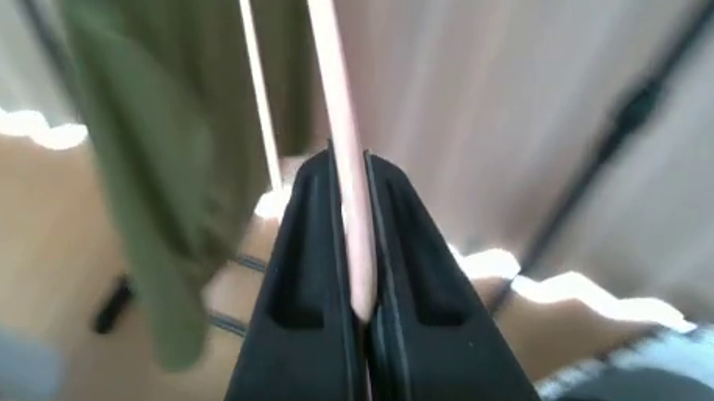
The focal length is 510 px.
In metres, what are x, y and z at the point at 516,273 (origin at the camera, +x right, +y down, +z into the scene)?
(0.363, 0.167, 1.196)

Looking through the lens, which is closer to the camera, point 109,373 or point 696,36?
point 696,36

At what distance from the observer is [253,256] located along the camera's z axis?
1.142m

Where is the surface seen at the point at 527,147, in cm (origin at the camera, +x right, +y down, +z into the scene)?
(30.3, -9.5, 93.0)

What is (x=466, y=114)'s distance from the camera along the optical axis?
0.887 metres

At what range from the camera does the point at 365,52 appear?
0.807 meters

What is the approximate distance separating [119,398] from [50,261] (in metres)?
0.360

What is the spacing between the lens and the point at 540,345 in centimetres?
113.3

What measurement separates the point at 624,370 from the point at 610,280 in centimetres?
37.9

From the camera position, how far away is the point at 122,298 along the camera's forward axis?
1049 mm

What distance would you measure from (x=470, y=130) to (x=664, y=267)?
0.540 metres

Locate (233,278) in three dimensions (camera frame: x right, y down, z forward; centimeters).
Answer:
(-27.2, 17.1, 109.3)

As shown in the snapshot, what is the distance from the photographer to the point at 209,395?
98.9 centimetres

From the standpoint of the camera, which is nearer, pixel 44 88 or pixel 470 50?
pixel 470 50

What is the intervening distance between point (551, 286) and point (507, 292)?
11.8 cm

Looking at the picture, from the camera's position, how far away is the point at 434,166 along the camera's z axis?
101.9cm

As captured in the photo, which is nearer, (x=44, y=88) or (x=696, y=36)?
(x=696, y=36)

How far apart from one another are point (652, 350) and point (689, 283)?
385 mm

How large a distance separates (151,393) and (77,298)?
276 millimetres

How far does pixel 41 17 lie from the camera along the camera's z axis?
2.718 feet

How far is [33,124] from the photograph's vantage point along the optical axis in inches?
49.64
